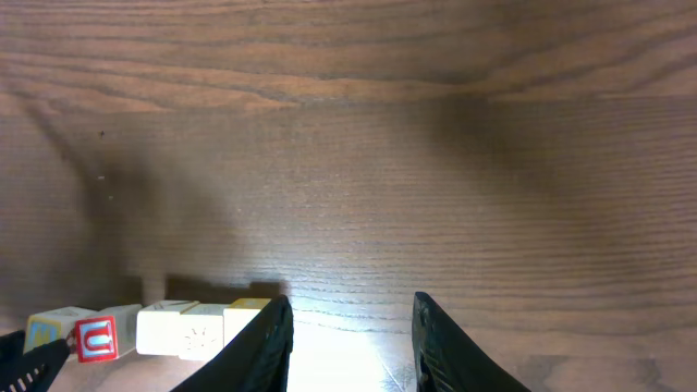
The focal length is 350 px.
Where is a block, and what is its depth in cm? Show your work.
Position in the image: (158, 339)
Opposite edges: (166, 354), (168, 300)
Apparent size = sqrt((168 - 166)^2 + (354 - 300)^2) = 54 px
Actual size ≈ 3.7 cm
Depth = focal length * actual size / apparent size = 350 * 3.7 / 54 = 24.0 cm
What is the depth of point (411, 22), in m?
0.26
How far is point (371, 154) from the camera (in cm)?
26.1
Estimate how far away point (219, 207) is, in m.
0.27
